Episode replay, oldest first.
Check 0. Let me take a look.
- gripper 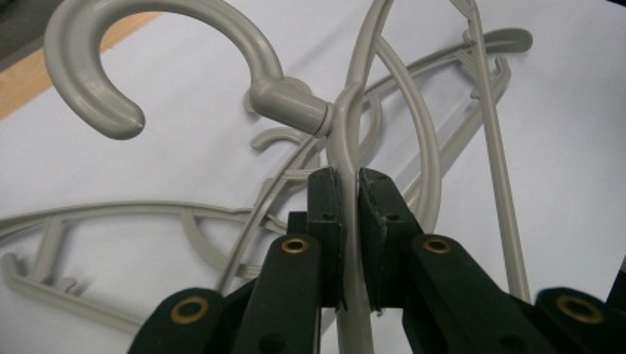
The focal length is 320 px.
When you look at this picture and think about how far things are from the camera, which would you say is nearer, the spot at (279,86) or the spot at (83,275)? It looks like the spot at (279,86) is nearer.
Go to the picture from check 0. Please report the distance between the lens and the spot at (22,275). That's 23.9 centimeters.
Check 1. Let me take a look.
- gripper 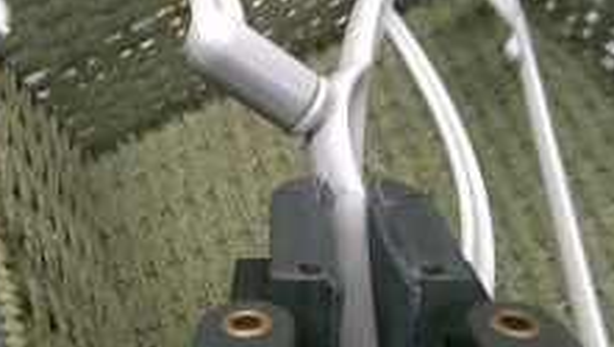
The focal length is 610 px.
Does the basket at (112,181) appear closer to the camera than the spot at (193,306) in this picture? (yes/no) No
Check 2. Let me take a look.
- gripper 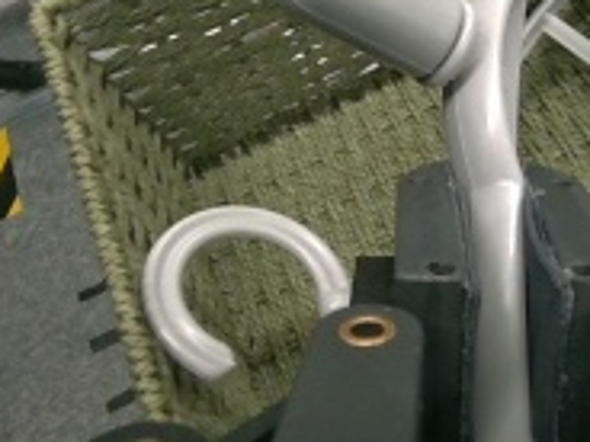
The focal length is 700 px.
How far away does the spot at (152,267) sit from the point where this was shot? 21.5 centimeters or so.
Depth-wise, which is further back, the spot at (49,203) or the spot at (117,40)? The spot at (49,203) is the more distant one.
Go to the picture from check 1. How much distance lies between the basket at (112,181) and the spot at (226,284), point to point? Around 8.6 centimeters, point to point.
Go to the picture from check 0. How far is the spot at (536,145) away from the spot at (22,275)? approx 42.8 centimeters
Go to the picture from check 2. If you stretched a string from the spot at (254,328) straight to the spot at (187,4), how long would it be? Estimated: 13.7 centimeters.
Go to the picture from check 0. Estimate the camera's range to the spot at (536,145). I'd say 27.8 centimeters.
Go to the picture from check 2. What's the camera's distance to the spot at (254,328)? It's about 31.0 centimeters away.
